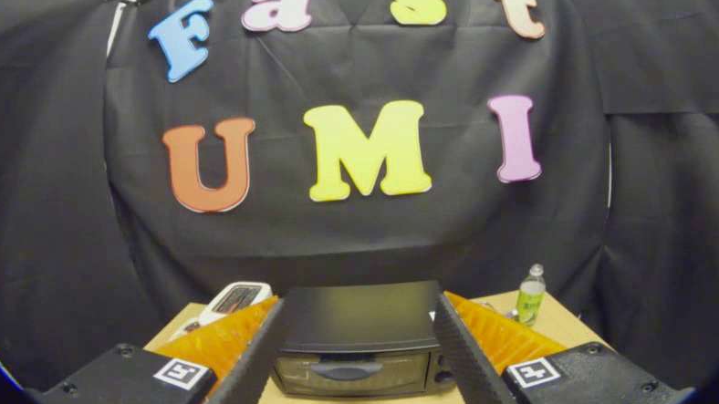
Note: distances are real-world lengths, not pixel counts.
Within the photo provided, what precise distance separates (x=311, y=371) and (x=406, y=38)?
39.08 inches

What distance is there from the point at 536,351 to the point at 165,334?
2.838ft

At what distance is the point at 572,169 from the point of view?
0.810 metres

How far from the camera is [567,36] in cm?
74.8

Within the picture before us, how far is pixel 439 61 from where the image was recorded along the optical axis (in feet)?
2.594

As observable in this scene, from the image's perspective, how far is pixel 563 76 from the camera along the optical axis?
2.538 feet

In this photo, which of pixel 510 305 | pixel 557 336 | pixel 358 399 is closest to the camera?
pixel 358 399

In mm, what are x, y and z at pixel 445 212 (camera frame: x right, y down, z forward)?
(244, 35, 810)

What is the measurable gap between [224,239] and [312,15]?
2.780 ft

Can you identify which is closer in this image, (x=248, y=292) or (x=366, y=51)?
(x=248, y=292)

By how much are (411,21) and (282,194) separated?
29.37 inches

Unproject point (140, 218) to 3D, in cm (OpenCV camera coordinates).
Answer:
(-72.5, 7.6, 77.4)

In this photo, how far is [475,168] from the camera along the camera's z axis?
2.643 ft

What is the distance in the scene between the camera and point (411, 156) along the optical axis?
81.3 centimetres

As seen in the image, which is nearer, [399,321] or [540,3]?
[399,321]

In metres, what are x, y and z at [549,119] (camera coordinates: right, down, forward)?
(0.636, -0.307, 0.791)

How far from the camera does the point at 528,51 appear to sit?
0.772 meters

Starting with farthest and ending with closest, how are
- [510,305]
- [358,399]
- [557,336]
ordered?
[510,305] > [557,336] > [358,399]

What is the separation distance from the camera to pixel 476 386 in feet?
0.250

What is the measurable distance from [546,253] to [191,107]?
1288 mm

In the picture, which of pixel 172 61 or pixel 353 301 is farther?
pixel 172 61

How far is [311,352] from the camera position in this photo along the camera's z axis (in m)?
0.379

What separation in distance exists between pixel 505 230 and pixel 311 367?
2.338 feet
